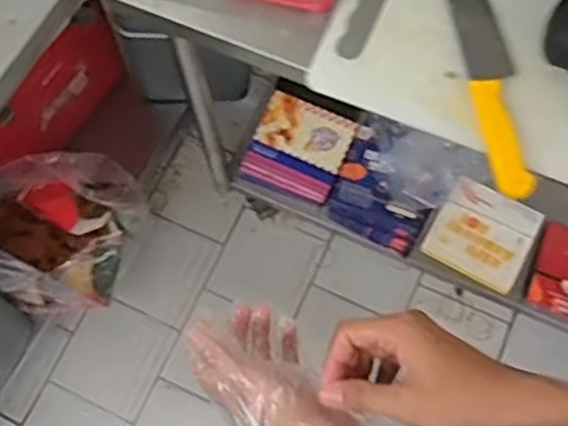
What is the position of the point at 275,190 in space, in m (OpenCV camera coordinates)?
(-0.019, -0.046, 1.500)

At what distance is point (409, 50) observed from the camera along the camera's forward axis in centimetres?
83.8

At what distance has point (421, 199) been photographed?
142.6 centimetres

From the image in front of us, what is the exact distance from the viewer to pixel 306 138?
57.62 inches

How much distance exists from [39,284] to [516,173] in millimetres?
893

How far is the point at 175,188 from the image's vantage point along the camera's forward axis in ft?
5.77

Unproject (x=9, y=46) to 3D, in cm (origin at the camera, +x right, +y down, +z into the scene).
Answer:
(-32.3, -19.6, 87.5)

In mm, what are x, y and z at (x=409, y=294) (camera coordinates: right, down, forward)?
(266, 171, 1630)

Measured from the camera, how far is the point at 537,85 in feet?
2.62

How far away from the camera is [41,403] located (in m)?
1.61

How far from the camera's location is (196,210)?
5.824 feet

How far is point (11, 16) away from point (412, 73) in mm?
472

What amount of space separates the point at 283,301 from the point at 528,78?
1.00 meters

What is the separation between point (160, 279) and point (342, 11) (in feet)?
3.17

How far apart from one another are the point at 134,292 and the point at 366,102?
0.98m

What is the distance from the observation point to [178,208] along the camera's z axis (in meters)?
1.76

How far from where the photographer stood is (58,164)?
131.7cm
